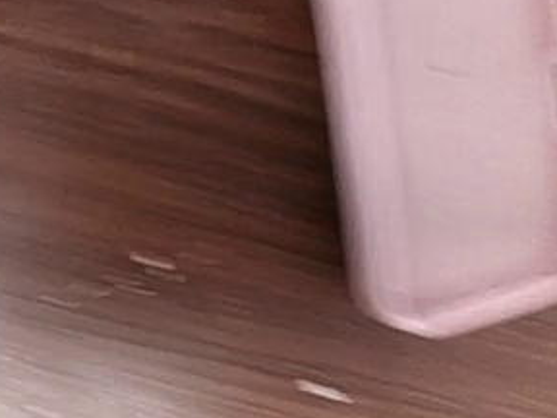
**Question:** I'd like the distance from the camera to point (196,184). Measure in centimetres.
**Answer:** From the lens, point (196,184) is about 16.6 centimetres away.

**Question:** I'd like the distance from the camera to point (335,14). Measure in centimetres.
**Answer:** From the lens, point (335,14) is about 15.1 centimetres away.

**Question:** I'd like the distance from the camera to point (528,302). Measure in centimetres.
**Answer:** From the lens, point (528,302) is about 17.3 centimetres away.

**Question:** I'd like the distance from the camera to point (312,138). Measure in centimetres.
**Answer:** From the lens, point (312,138) is about 17.4 centimetres away.

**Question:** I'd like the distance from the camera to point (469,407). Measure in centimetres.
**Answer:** From the lens, point (469,407) is about 19.8 centimetres away.

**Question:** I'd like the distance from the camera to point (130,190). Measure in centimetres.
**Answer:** From the lens, point (130,190) is about 16.1 centimetres away.

